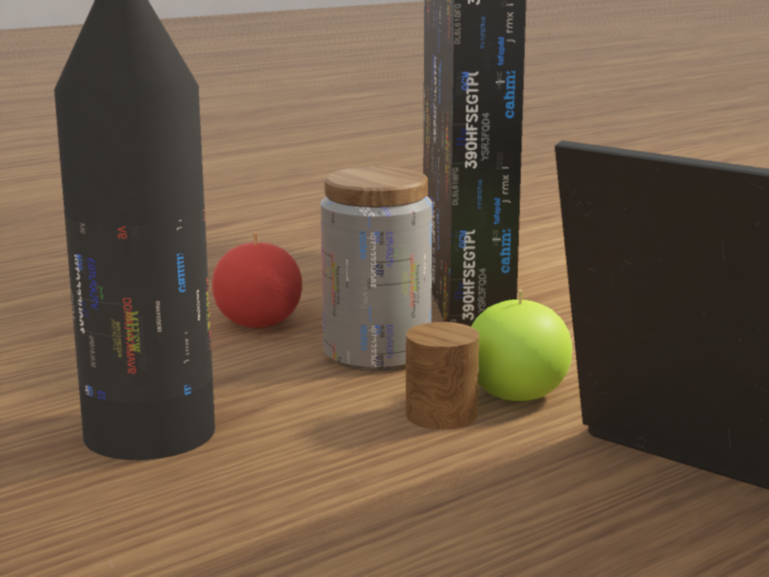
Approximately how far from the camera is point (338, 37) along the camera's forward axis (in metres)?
3.21

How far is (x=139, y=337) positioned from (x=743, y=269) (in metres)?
0.36

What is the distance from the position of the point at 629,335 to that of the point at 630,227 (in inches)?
2.99

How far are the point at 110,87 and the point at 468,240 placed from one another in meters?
0.36

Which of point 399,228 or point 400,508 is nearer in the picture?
point 400,508

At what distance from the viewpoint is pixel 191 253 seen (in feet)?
2.54

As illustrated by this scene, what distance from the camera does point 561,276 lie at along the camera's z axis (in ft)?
3.86

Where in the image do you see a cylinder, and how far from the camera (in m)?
(441, 375), 0.826 m

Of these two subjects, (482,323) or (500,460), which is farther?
(482,323)

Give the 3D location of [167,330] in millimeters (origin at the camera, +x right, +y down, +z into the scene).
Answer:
(-136, 26, 774)

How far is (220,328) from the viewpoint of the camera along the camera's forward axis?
3.402 ft

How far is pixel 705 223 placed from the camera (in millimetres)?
690

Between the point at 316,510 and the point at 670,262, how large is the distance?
0.25 metres

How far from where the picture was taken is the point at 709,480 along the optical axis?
0.76 meters

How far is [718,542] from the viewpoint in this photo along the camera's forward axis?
27.17 inches

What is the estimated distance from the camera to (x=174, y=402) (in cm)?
79.0

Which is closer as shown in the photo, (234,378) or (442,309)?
(234,378)

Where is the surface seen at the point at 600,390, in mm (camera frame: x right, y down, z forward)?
(140, 66, 802)
